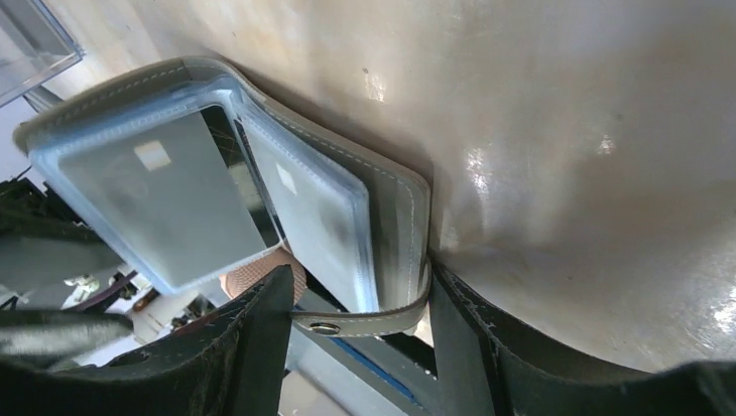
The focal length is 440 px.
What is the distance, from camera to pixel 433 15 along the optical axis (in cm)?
8.0

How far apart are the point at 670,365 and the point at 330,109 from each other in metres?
0.108

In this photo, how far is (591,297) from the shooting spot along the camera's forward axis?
10.4cm

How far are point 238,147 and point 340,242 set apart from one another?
0.051 meters

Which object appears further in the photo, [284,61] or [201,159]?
[201,159]

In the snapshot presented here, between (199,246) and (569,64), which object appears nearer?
(569,64)

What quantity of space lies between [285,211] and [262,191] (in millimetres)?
13

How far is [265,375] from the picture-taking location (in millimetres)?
106

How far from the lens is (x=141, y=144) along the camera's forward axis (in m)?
0.140

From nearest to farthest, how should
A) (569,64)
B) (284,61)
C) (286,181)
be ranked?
1. (569,64)
2. (284,61)
3. (286,181)

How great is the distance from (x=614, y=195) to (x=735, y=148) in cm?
2.1

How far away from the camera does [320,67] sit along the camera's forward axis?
11.4 cm

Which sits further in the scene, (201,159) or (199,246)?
(199,246)

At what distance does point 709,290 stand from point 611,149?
3.5cm

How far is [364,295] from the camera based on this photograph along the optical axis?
157 mm

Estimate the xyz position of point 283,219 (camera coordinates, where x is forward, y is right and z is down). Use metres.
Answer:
(0.179, -0.034, 0.005)

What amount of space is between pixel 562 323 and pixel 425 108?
72 mm

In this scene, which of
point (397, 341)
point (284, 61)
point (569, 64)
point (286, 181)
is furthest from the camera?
point (397, 341)

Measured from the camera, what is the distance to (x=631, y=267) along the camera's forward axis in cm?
8.9

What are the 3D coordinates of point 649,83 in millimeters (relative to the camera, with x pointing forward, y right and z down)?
(63, 41, -18)

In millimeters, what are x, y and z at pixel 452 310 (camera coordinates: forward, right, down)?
(109, 21, 26)

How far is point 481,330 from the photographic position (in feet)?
0.292

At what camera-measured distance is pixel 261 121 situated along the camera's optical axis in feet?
0.442
